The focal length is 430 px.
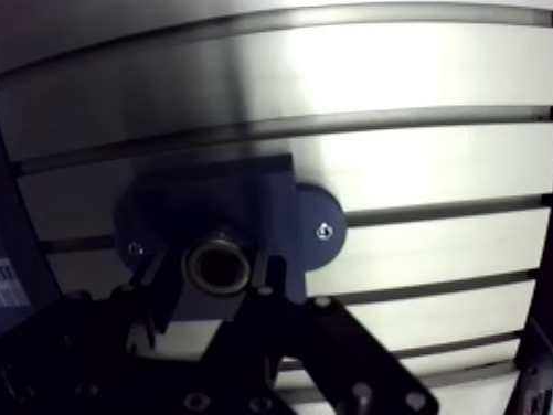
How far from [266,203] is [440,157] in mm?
88

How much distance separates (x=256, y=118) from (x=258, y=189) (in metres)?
0.035

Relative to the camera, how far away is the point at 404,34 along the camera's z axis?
0.171m

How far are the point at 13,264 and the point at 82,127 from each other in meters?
0.102

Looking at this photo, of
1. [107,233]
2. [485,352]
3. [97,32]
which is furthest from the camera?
[485,352]

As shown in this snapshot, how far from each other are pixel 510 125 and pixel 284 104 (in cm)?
11.3

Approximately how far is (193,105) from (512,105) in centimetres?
15.8

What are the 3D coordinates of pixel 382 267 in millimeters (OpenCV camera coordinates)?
(57, 32, 221)

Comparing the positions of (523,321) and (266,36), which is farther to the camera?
(523,321)

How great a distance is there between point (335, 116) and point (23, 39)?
161mm

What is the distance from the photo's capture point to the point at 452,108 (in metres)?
0.189

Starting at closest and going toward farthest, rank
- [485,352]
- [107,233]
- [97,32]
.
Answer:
[97,32]
[107,233]
[485,352]

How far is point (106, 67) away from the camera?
180mm

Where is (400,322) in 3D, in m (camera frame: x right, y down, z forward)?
(0.073, 0.068, 0.238)

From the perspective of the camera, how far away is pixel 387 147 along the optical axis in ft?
0.636

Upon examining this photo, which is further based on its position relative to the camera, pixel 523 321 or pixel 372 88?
pixel 523 321

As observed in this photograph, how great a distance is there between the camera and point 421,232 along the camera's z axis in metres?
0.212

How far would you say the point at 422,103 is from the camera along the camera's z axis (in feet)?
0.601

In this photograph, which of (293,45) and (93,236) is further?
(93,236)

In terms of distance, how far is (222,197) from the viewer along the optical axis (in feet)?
0.589

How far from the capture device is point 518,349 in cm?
24.9

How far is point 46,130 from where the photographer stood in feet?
0.634

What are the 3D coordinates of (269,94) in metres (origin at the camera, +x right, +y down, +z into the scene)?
(-0.003, -0.050, 0.185)
